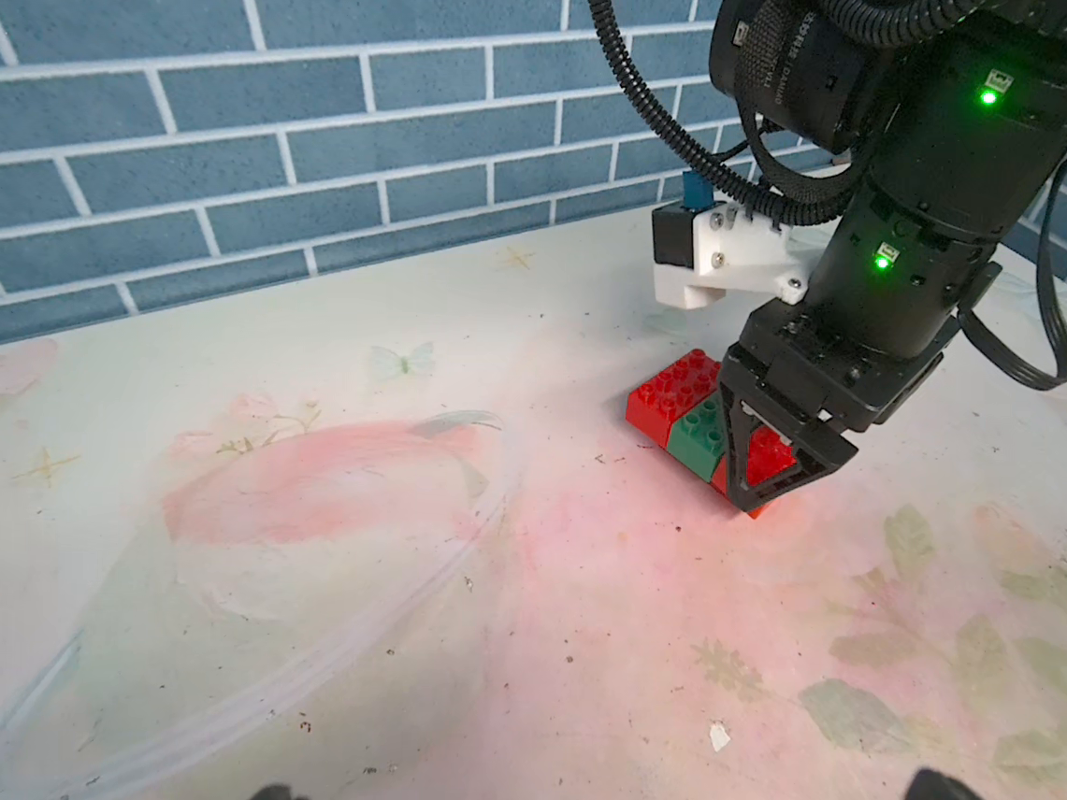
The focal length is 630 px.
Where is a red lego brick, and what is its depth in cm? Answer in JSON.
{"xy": [685, 380], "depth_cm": 37.2}
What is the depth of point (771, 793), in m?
0.263
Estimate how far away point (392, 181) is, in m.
0.472
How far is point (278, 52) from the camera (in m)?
0.386
